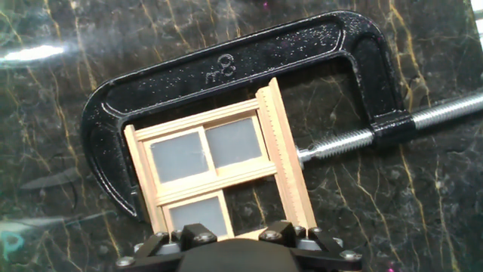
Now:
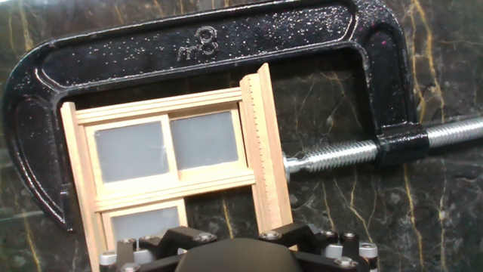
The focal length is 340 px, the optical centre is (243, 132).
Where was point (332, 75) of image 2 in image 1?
[330, 79]
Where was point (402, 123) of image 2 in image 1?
[392, 112]
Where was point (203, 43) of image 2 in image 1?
[224, 67]
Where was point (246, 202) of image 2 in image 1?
[272, 188]
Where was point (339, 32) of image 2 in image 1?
[331, 45]
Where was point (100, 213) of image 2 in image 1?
[161, 206]
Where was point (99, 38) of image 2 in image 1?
[145, 74]
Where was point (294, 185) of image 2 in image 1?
[309, 171]
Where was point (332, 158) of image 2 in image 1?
[336, 146]
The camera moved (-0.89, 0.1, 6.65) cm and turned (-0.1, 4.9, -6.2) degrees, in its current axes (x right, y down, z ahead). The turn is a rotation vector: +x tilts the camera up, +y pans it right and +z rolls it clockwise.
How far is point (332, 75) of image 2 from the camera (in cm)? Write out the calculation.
In image 1: (330, 79)
Lens distortion: small
Corrected for the turn = (330, 79) rotated by (0.1, -4.9, 6.2) degrees = (305, 87)
Disparity in x = 305 - 332 = -27 px
Pixels from centre = 305 - 243 = 62 px
Depth = (focal length · move right - pixels from centre · move ahead) / disparity = (340 · (-0.89) - 62 · 6.65) / (-27) = (-302.6 - 412.3) / (-27) = -714.9 / (-27) = 26.5 cm
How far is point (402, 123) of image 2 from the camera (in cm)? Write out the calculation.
In image 1: (392, 112)
Lens distortion: small
Corrected for the turn = (392, 112) rotated by (0.1, -4.9, 6.2) degrees = (360, 126)
Disparity in x = 360 - 402 = -42 px
Pixels from centre = 360 - 243 = 117 px
Depth = (focal length · move right - pixels from centre · move ahead) / disparity = (340 · (-0.89) - 117 · 6.65) / (-42) = (-302.6 - 778.05) / (-42) = -1080.65 / (-42) = 25.7 cm
